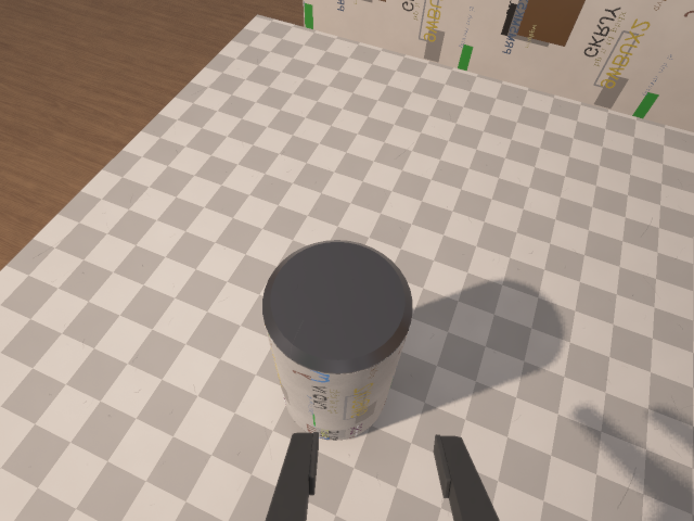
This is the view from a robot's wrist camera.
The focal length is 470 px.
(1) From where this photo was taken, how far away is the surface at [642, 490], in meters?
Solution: It's roughly 0.276 m from the lens.
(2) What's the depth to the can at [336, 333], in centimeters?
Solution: Roughly 19.2 cm.
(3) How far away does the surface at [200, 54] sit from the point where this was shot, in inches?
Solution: 77.5 in or so.
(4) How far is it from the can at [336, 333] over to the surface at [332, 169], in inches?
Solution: Roughly 9.7 in.
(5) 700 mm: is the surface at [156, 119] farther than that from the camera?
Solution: Nope
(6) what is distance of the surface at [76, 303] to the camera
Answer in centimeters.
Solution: 33.2 cm from the camera.
